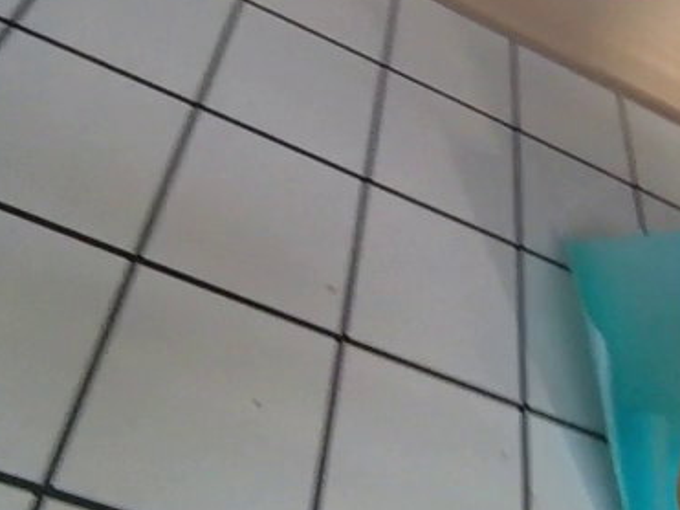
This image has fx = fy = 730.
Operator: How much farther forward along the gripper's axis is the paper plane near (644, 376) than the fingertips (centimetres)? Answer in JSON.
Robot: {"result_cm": 22.4}
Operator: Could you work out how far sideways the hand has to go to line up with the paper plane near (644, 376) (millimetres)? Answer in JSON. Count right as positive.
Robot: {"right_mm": 170}
